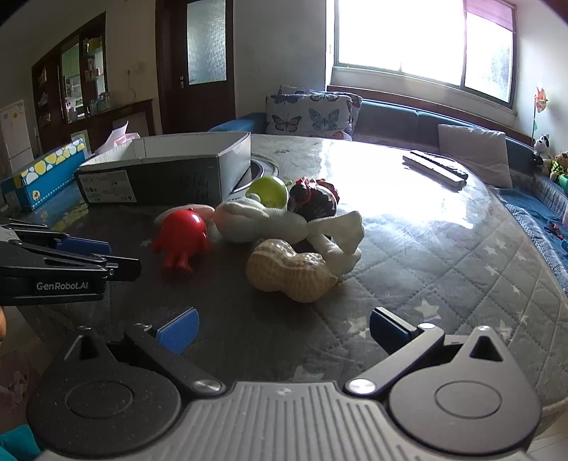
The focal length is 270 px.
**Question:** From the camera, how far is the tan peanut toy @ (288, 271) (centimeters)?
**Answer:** 20.2 centimeters.

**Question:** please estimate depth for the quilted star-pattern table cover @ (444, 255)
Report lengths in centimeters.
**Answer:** 26.8 centimeters.

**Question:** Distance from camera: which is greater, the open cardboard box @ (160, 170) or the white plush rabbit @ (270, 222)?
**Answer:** The open cardboard box.

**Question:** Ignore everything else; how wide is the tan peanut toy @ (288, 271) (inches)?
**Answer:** 1.4 inches.

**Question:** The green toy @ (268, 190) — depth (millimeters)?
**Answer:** 304 millimeters.

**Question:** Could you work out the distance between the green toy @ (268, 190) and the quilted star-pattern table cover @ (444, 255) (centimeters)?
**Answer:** 22.2 centimeters.

